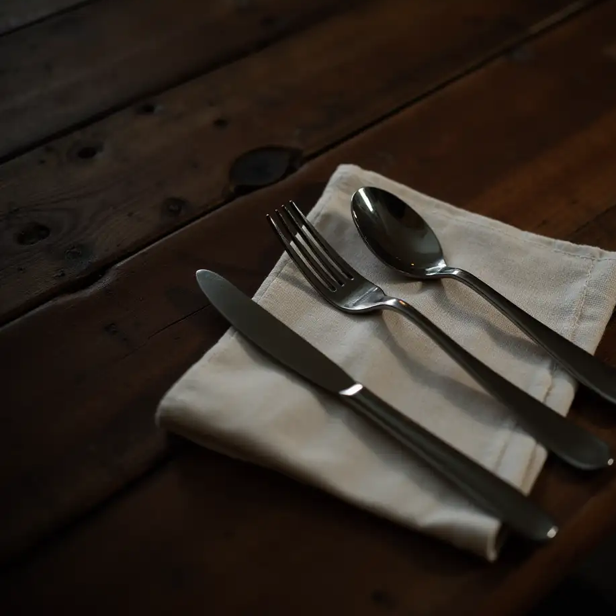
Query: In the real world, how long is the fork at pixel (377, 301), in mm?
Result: approximately 187 mm
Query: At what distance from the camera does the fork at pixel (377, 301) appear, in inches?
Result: approximately 20.7 in
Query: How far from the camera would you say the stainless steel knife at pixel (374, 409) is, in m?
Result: approximately 0.481 m
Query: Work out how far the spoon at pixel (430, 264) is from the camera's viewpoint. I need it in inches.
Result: approximately 21.5 in
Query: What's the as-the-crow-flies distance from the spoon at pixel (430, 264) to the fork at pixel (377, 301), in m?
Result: approximately 0.037 m
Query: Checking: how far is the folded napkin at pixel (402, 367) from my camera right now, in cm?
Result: approximately 50.8 cm
